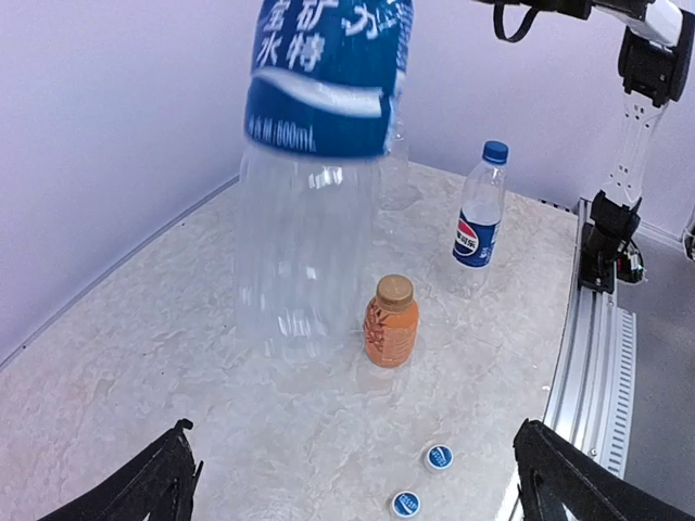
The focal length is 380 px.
- Should a hand pushing the orange juice bottle at (392,315) toward the gripper rest on its right side, camera's view?
- yes
- Scanning the camera image from right to left, does the orange juice bottle at (392,315) show up earlier than the gripper?
- yes
